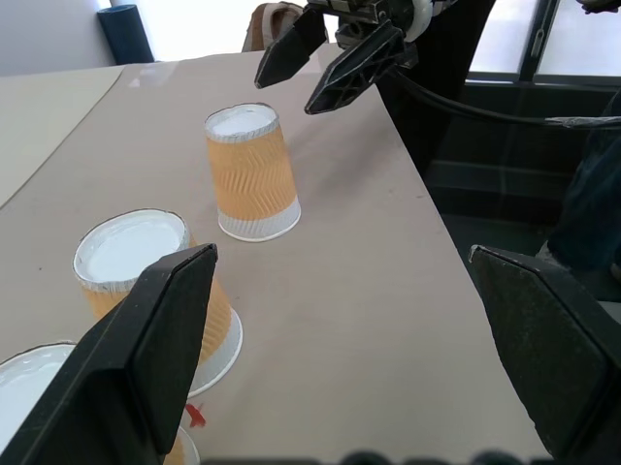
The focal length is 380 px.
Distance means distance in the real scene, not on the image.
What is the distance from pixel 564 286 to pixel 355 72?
209 millimetres

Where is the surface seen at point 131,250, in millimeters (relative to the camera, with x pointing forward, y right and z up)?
(181, -85, -8)

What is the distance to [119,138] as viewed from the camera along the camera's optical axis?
1.535 ft

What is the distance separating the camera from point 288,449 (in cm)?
19.2

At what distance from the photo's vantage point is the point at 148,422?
0.065 meters

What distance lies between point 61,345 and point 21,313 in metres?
0.175

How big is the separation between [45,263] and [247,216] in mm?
171

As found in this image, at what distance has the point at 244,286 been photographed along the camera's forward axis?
0.903 feet

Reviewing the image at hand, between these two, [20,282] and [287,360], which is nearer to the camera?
[287,360]

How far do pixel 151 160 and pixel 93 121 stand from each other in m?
0.169

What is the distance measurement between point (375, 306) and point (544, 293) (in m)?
0.183

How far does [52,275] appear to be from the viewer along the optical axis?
0.298 meters

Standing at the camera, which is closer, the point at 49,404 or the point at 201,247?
the point at 49,404

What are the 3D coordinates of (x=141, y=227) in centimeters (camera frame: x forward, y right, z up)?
(19.1, -8.5, 0.3)

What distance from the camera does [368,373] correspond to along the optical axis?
0.217m

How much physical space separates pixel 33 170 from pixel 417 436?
46.8 centimetres

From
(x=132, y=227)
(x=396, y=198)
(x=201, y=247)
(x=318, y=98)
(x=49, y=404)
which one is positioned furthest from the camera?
(x=396, y=198)

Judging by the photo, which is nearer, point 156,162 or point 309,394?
point 309,394

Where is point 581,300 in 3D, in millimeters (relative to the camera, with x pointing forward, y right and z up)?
(69, 49, -12)

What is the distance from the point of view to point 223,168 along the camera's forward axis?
0.281 metres

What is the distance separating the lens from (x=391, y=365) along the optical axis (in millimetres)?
219

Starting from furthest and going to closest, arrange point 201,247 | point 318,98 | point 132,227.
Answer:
point 318,98 → point 132,227 → point 201,247

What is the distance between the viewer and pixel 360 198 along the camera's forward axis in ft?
1.109
